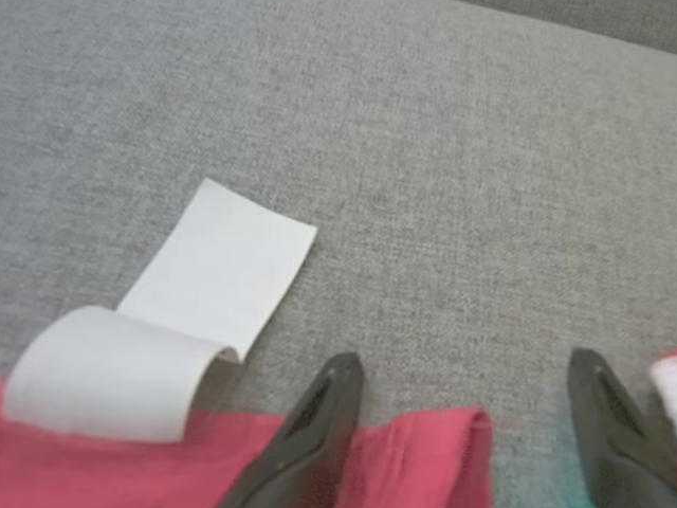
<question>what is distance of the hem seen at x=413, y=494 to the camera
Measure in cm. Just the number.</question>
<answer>7.7</answer>
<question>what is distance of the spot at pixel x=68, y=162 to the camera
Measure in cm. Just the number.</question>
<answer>12.9</answer>
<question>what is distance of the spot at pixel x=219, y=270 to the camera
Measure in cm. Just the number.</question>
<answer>11.2</answer>
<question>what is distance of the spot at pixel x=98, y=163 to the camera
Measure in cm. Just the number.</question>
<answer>12.9</answer>
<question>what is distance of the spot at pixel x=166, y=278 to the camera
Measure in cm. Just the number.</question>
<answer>11.1</answer>
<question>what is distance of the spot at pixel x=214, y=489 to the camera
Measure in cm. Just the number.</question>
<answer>8.4</answer>
